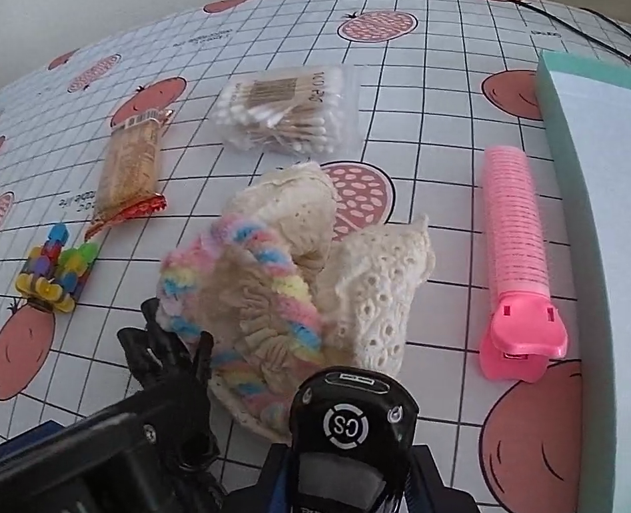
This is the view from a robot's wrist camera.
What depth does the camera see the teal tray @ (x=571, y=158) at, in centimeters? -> It's about 16.4 cm away.
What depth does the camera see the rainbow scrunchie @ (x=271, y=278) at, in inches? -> Approximately 4.7 in.
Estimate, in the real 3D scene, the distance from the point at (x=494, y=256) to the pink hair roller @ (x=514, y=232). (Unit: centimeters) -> Straight line: 1.3 cm.
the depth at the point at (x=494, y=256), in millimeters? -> I'd say 149 mm.
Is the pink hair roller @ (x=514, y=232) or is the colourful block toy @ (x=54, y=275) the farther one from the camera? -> The colourful block toy, by depth.
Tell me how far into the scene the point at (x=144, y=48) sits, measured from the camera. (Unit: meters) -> The point at (x=144, y=48) sits about 0.401 m away.
